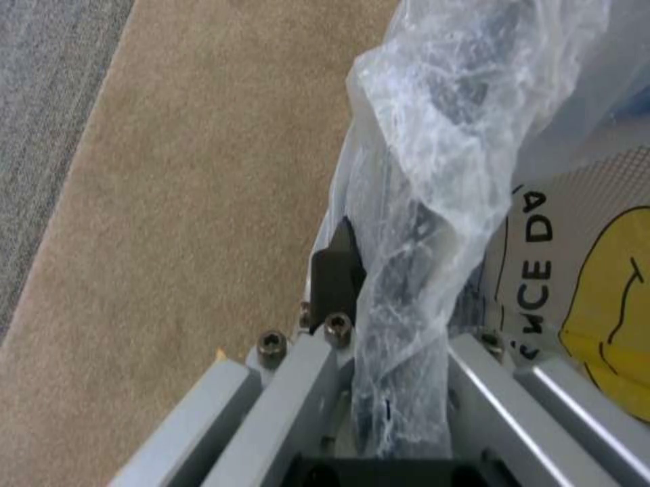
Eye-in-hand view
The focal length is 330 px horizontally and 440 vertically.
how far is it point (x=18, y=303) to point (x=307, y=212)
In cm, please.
38.5
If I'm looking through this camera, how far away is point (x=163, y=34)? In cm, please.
46.8
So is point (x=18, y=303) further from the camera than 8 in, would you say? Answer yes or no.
Yes
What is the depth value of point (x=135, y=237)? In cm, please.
42.1
